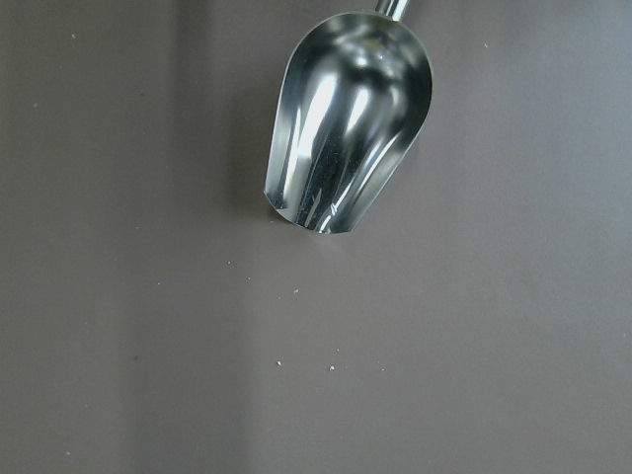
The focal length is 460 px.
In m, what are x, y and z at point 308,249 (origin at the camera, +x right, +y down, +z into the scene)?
(-0.006, 0.010, 0.336)

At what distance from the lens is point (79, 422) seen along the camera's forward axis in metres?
0.338

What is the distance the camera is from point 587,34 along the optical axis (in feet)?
1.092

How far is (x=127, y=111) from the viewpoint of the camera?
332mm

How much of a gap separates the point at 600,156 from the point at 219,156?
280 millimetres

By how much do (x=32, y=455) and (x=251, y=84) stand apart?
32.0 cm

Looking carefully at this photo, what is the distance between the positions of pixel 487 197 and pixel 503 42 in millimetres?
113

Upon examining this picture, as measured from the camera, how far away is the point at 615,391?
1.121 feet

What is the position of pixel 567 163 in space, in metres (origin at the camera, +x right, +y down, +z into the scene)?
(0.184, -0.053, 0.336)

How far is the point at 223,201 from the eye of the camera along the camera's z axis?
13.17 inches

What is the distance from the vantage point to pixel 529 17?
332mm

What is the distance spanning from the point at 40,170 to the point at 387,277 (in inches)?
10.45

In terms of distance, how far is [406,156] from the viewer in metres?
0.335

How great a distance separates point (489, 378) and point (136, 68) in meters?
0.345

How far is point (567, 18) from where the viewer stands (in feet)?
1.091

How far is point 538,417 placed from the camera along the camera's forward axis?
0.342 m

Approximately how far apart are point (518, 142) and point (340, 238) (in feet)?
0.488

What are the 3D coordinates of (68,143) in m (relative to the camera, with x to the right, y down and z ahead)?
(-0.181, -0.067, 0.332)
